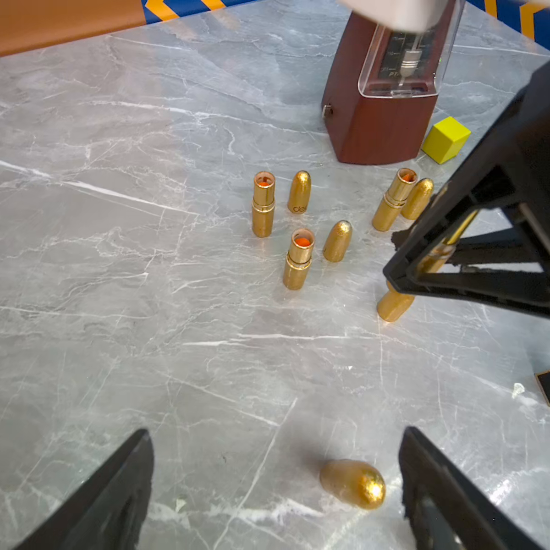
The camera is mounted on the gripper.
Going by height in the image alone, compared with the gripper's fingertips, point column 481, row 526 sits lower.
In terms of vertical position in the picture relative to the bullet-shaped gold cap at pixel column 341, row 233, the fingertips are further down.
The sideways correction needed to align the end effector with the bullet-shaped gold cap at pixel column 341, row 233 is 50 mm to the right.
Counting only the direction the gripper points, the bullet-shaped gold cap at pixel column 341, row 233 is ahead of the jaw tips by 169 mm.
